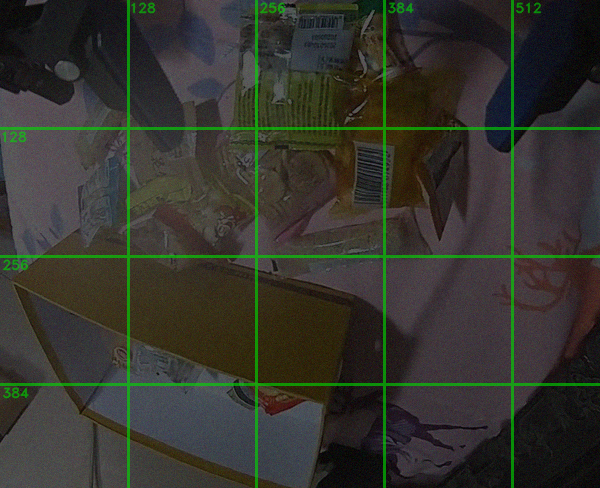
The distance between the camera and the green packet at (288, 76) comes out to 21.7 centimetres.
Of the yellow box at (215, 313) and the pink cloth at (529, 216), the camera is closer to the pink cloth.
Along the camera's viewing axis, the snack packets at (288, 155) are 26.0 centimetres out.
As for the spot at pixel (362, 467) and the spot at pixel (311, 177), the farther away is the spot at pixel (362, 467).
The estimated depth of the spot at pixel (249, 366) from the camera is 24.8 centimetres.
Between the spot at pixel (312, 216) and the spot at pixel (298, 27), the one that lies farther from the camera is the spot at pixel (312, 216).
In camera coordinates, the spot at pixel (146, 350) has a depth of 38.4 centimetres.
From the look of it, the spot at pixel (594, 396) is 21.2 centimetres from the camera.
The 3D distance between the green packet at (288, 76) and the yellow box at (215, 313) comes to 18.4 centimetres.
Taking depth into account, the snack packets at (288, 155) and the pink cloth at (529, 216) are 18.0 centimetres apart.
